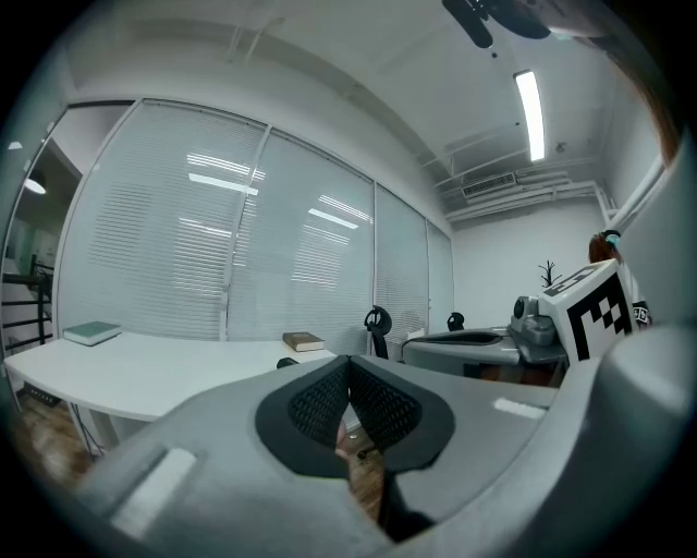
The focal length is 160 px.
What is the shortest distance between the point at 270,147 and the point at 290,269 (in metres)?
0.929

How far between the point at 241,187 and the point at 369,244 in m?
1.096

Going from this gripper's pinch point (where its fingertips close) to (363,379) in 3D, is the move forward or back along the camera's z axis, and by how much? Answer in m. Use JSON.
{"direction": "back", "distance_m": 0.020}

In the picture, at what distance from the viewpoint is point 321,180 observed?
1.213m

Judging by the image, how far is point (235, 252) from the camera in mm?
809

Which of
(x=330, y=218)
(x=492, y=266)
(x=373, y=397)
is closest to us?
(x=373, y=397)

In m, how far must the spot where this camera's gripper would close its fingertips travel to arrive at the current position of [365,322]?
1.026

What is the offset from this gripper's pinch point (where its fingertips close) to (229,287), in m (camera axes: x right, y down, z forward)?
(-0.654, 0.003, 0.661)

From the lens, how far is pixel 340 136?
140.0cm

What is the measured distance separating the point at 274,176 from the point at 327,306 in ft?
3.256

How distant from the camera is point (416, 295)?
1914 mm

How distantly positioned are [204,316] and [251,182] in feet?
2.750

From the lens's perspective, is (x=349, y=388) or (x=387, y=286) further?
(x=387, y=286)

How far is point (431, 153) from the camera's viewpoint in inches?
91.82

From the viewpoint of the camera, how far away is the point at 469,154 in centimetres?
211.5

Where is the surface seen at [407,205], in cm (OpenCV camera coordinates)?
(77.6, -94.8, 201.4)

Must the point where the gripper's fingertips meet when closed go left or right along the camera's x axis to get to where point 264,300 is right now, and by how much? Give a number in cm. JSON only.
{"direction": "left", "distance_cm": 50.3}

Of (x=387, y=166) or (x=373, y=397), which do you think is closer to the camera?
(x=373, y=397)

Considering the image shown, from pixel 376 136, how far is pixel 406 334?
2549mm

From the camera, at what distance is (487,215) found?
8.784ft

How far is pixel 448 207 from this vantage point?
125.28 inches

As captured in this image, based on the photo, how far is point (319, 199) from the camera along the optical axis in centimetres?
118.5

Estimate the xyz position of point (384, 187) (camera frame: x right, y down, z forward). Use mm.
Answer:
(404, -1008, 1711)

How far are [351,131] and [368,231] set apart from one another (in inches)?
49.21

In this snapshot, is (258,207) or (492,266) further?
(492,266)

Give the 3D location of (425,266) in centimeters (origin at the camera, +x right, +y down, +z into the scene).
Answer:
(104.0, -14.2, 213.1)

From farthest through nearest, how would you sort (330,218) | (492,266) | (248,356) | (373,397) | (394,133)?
(492,266), (394,133), (330,218), (248,356), (373,397)
